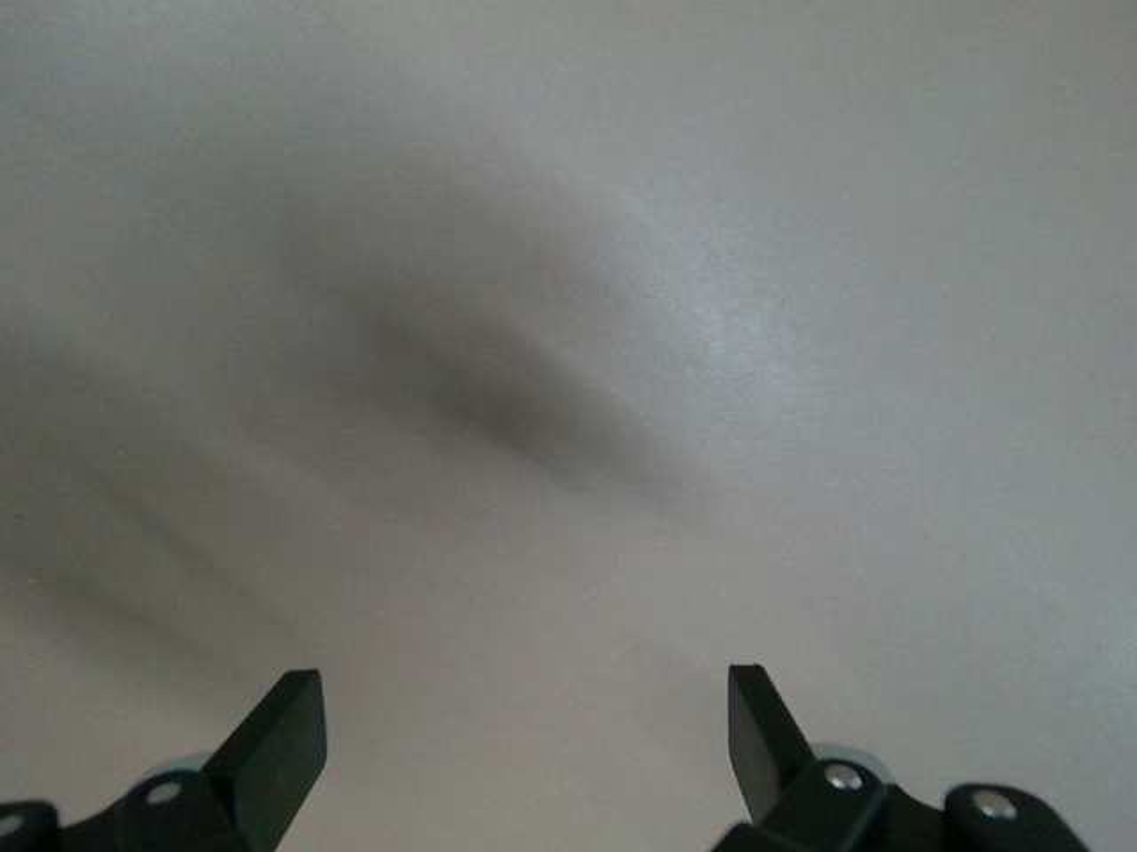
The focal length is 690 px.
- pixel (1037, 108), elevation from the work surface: 0 millimetres
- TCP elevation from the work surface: 132 millimetres
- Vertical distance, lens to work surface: 278 millimetres
